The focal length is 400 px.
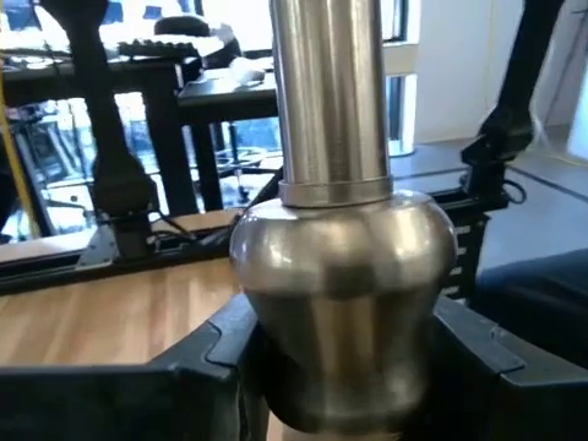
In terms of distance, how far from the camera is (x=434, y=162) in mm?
3070

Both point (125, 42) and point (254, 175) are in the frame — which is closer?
point (125, 42)

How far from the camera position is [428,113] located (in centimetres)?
329.3

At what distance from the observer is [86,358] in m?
0.45

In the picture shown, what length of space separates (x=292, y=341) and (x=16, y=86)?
96.8cm

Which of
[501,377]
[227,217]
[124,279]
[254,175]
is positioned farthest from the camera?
[254,175]

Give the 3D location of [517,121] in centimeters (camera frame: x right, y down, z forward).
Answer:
(37.9, -16.7, 67.1)

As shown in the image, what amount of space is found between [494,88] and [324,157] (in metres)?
3.77

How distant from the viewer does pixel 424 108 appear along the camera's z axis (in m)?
3.27

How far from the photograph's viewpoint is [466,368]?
64mm

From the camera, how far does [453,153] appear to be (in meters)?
3.23

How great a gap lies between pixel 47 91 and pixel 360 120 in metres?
0.95

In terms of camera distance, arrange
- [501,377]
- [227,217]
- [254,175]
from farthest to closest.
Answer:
1. [254,175]
2. [227,217]
3. [501,377]

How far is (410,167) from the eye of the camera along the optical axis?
298.8cm

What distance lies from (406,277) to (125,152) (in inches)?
20.87

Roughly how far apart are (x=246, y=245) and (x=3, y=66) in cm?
97.4

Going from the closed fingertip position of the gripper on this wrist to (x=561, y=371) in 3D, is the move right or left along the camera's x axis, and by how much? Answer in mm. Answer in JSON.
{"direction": "right", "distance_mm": 29}

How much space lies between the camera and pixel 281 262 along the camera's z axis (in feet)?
0.22

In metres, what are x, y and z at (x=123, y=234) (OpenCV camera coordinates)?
(-0.257, 0.021, 0.593)

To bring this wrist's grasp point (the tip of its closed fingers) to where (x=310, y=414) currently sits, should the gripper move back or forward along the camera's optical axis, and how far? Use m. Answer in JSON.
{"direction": "back", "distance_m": 0.036}

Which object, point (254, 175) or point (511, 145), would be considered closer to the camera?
point (511, 145)

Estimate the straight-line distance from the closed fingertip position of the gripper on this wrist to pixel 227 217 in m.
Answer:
0.65

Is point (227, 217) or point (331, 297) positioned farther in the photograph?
point (227, 217)

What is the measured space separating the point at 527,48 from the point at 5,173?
2.28 metres

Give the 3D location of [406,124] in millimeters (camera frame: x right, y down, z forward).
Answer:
(927, -795, 3292)

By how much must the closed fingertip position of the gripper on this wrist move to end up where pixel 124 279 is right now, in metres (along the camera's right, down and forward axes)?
(-0.264, 0.069, 0.481)

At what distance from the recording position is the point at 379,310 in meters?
0.07
